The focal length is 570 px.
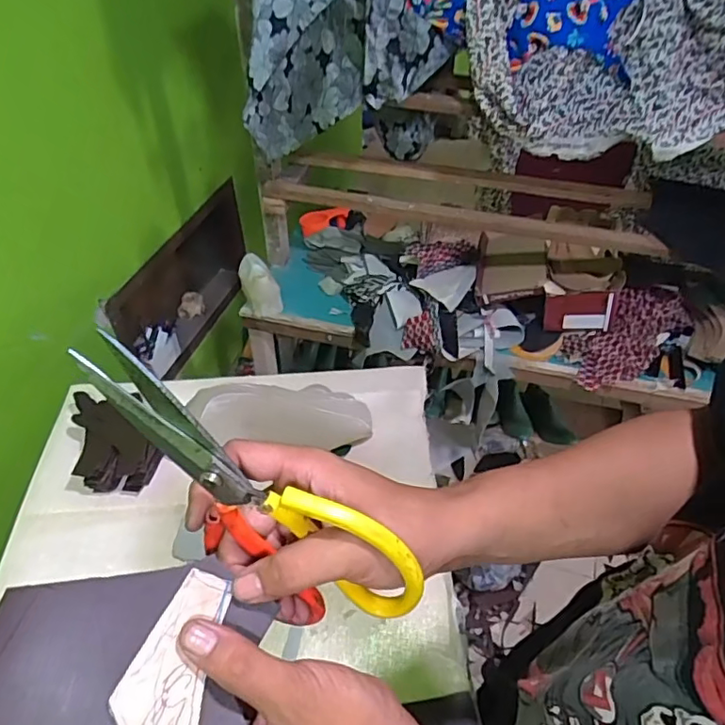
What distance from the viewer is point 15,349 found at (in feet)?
3.56

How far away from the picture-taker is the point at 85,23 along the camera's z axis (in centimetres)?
107.5

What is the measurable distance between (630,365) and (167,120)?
118.5cm

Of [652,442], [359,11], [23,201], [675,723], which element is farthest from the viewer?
[23,201]

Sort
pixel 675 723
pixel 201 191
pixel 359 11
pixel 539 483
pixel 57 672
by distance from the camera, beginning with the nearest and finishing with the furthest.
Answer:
pixel 57 672 → pixel 675 723 → pixel 539 483 → pixel 359 11 → pixel 201 191

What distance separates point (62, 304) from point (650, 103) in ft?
3.75

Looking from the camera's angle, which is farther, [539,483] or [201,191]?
[201,191]

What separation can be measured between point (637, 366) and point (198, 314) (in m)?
1.22

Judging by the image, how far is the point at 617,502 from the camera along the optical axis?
376 millimetres

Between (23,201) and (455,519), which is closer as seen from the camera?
(455,519)

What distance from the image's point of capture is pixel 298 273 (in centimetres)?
133.7

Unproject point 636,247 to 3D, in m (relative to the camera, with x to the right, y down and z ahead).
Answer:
(0.506, -0.213, 1.049)

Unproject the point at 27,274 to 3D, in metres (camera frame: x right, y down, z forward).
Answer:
(-0.659, -0.173, 1.120)

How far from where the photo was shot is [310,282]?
132.3 centimetres

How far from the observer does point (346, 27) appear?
0.90m

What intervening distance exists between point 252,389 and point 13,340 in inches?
20.31

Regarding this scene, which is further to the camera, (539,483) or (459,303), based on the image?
(459,303)

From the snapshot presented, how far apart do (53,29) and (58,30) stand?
1.1 cm

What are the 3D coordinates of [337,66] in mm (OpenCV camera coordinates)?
(-42, -502, 965)

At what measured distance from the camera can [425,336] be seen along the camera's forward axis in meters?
1.17

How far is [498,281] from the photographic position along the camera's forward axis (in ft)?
4.18

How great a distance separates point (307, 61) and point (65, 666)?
3.204ft

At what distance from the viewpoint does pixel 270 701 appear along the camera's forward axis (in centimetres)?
26.2
